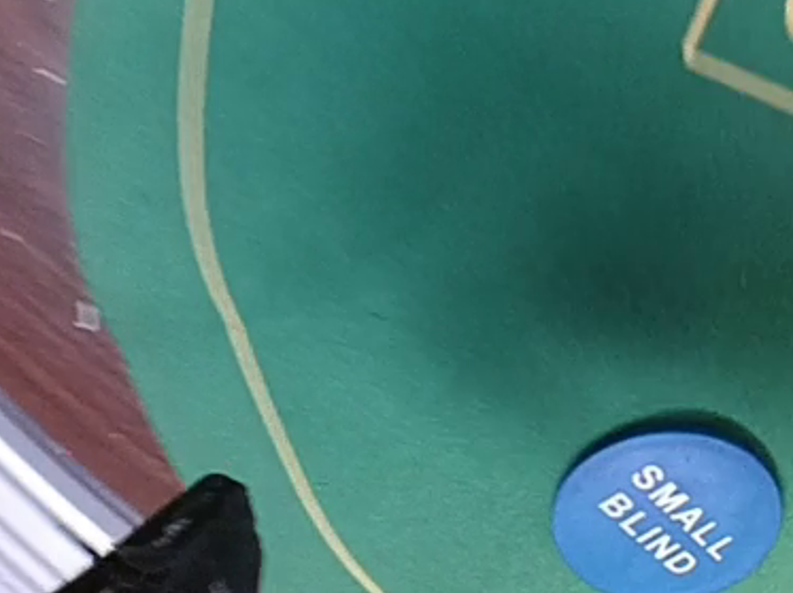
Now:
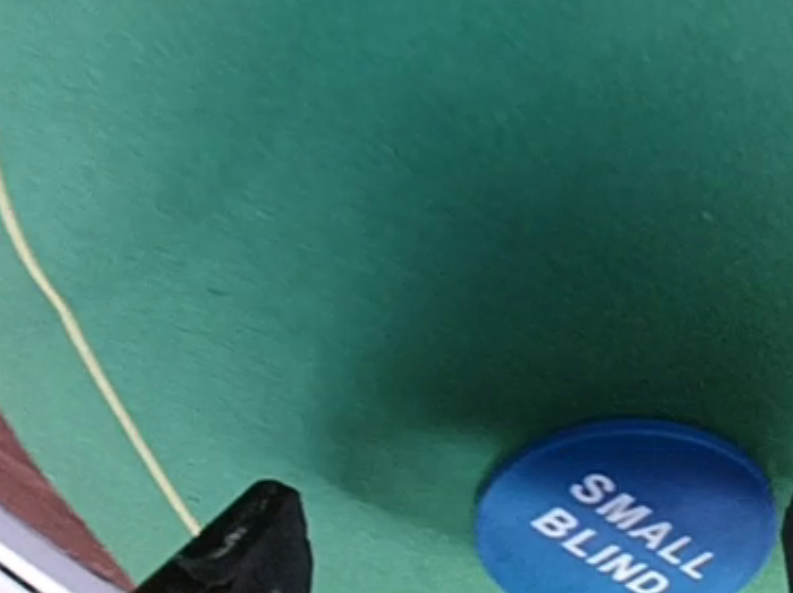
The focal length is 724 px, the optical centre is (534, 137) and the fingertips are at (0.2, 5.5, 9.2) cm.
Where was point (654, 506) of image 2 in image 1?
[691, 494]
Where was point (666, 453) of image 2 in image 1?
[703, 453]
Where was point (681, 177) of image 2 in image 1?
[727, 254]
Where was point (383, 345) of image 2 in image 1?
[508, 360]
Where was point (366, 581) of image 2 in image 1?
[453, 557]
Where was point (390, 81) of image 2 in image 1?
[534, 173]
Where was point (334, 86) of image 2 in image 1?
[493, 173]
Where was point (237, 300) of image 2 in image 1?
[392, 323]
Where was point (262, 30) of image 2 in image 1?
[442, 129]
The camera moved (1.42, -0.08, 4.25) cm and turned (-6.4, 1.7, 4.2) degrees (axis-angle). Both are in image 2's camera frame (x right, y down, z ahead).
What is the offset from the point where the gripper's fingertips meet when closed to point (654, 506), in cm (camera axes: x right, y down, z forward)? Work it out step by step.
In image 1: (691, 494)
Lens distortion: large, but it has little effect on this depth
With the camera's turn undone = (691, 494) rotated by (6.4, -1.7, -4.2) degrees = (684, 386)
Disparity in y = 386 − 506 = -120 px
Pixels from centre = 386 − 137 = 249 px
Depth = (focal length × move down − pixels from centre × move ahead) ÷ disparity = (724 × (-0.08) − 249 × 4.25) ÷ (-120) = (-57.92 − 1058.25) ÷ (-120) = -1116.17 ÷ (-120) = 9.3 cm
Right of the camera ≈ 1.7 cm
Down from the camera ≈ 5.3 cm
From the fingertips = (right, down, depth) − fingertips = (1.7, 5.3, 9.3) − (0.2, 5.5, 9.2) = (1.5, -0.2, 0.1) cm
Between the fingers? yes
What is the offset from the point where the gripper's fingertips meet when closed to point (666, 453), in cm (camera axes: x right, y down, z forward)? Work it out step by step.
In image 1: (703, 453)
Lens distortion: large, but it has little effect on this depth
With the camera's turn undone = (703, 453) rotated by (6.4, -1.7, -4.2) degrees = (693, 348)
Disparity in y = 348 − 453 = -105 px
Pixels from centre = 348 − 137 = 211 px
Depth = (focal length × move down − pixels from centre × move ahead) ÷ disparity = (724 × (-0.08) − 211 × 4.25) ÷ (-105) = (-57.92 − 896.75) ÷ (-105) = -954.67 ÷ (-105) = 9.1 cm
Right of the camera ≈ 1.8 cm
Down from the camera ≈ 4.3 cm
From the fingertips = (right, down, depth) − fingertips = (1.8, 4.3, 9.1) − (0.2, 5.5, 9.2) = (1.6, -1.2, -0.1) cm
Between the fingers? maybe
